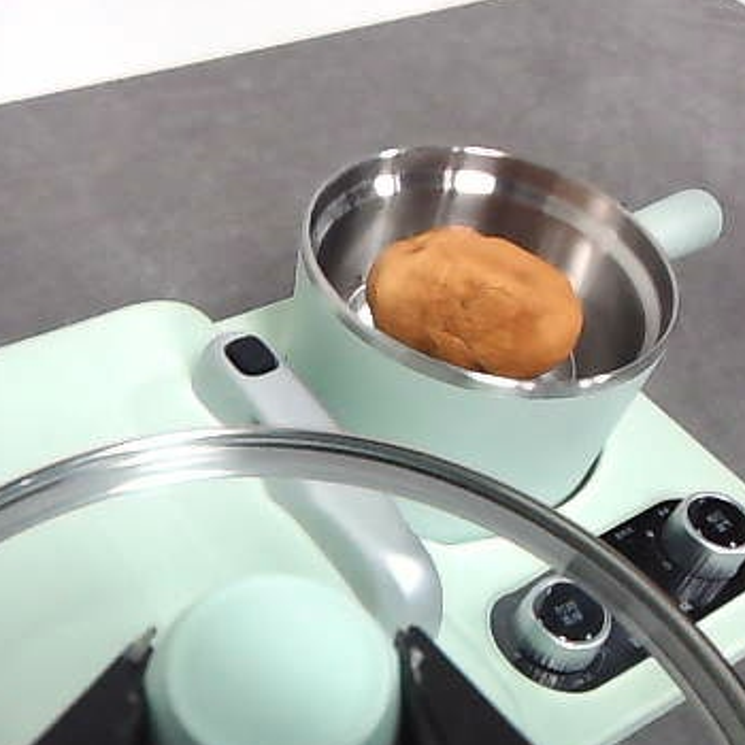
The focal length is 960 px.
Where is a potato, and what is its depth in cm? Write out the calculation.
Location: (473, 301)
Endpoints: (371, 266), (579, 335)
Apparent size = √((579 - 371)² + (335 - 266)²) = 219 px
Physical size ≈ 8.9 cm
Distance from the camera = focal length · physical size / apparent size = 960 · 8.9 / 219 = 39.0 cm
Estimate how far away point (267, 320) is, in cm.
46.8
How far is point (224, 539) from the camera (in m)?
0.350
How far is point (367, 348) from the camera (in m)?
0.364
